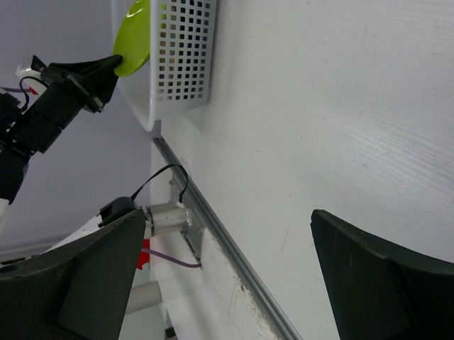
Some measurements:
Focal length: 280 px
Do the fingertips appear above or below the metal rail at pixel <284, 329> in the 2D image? above
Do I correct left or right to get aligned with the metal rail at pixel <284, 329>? right
